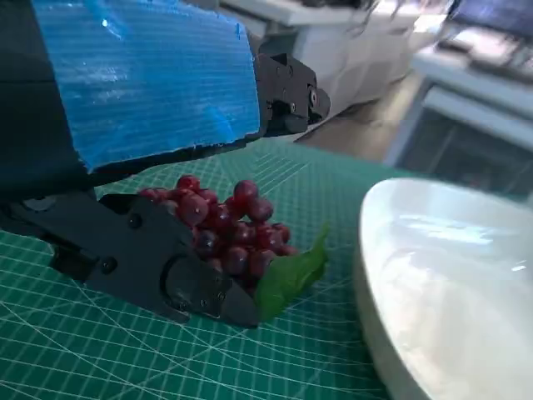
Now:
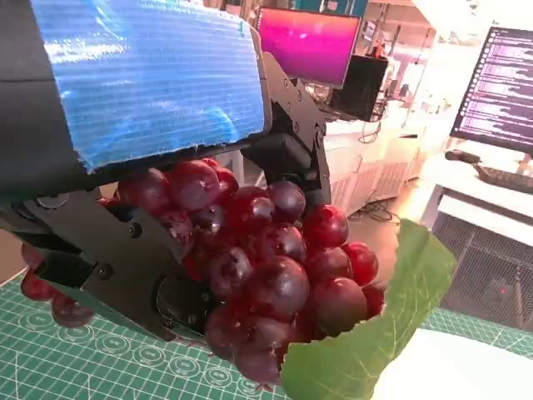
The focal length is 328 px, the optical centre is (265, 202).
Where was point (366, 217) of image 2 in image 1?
[349, 119]
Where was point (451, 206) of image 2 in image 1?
[436, 101]
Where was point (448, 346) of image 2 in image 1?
[438, 198]
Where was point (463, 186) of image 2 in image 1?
[452, 77]
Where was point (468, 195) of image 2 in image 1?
[454, 89]
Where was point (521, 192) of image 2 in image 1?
[507, 84]
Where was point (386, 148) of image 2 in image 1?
[372, 46]
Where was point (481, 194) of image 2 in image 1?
[468, 86]
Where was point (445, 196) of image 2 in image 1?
[430, 91]
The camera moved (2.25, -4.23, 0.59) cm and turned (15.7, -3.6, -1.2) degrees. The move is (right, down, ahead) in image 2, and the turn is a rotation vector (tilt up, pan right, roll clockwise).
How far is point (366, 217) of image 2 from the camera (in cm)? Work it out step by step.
Same point in image 1: (349, 119)
Lens distortion: small
Without the rotation = (349, 119) rotated by (-15.7, 3.6, 1.2) degrees = (369, 212)
Disparity in y = 212 - 217 = -5 px, too small to triangulate
Depth ≈ 300.3 cm
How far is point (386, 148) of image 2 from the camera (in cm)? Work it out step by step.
Same point in image 1: (372, 46)
Lens distortion: small
Without the rotation = (372, 46) rotated by (-15.7, 3.6, 1.2) degrees = (387, 146)
Disparity in y = 146 - 148 = -2 px, too small to triangulate
Depth ≈ 263.7 cm
